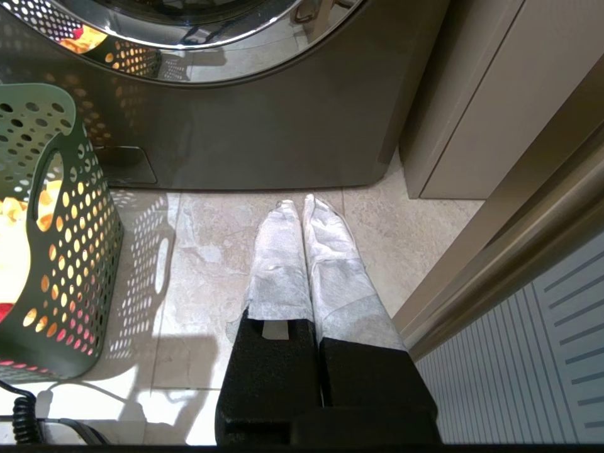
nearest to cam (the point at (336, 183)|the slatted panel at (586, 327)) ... the slatted panel at (586, 327)
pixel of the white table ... not in frame
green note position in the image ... no green note in view
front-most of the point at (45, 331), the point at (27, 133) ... the point at (45, 331)
